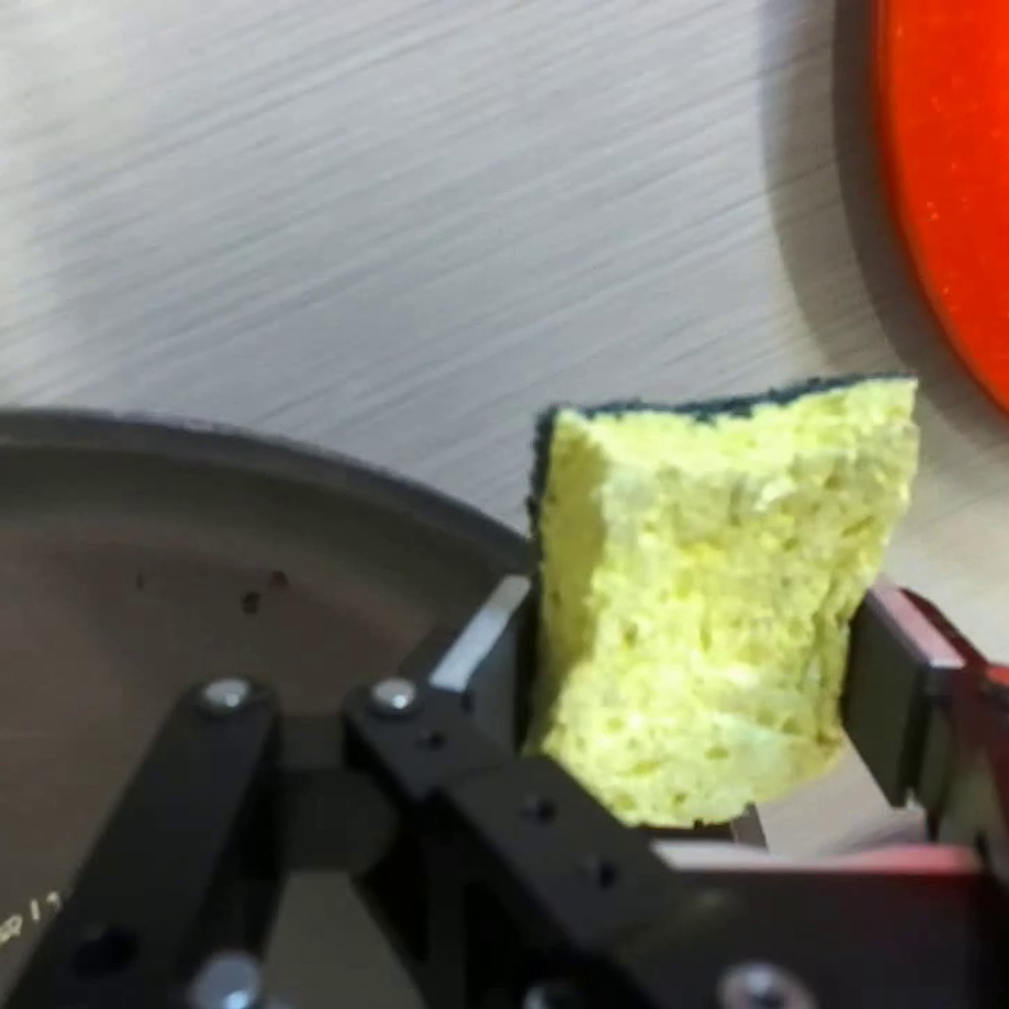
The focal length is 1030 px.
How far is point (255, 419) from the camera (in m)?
0.219
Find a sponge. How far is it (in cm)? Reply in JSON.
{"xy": [714, 506], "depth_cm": 13.4}
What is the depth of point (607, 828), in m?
0.093
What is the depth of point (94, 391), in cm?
20.8
